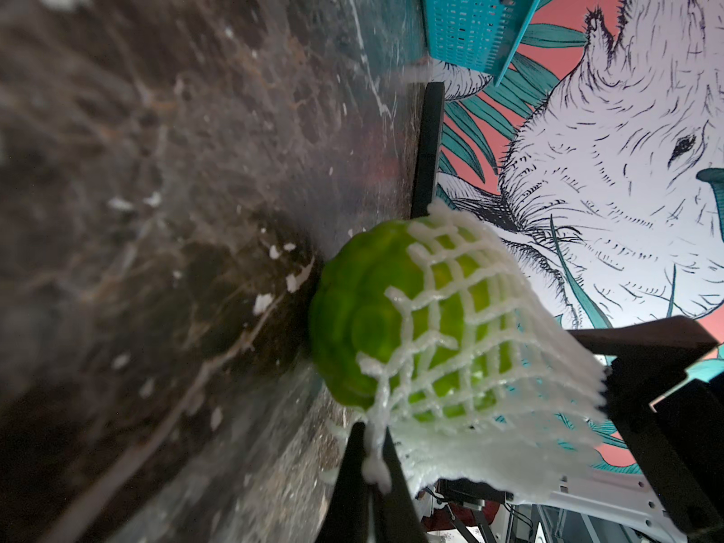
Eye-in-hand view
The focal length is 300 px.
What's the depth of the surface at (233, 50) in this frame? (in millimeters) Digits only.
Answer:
62
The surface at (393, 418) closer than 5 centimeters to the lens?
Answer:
no
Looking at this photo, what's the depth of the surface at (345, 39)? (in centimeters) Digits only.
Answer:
12.2
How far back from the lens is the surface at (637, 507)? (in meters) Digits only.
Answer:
0.327
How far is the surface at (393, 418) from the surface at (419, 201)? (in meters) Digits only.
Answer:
0.380
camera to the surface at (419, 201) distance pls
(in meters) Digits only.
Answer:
0.438
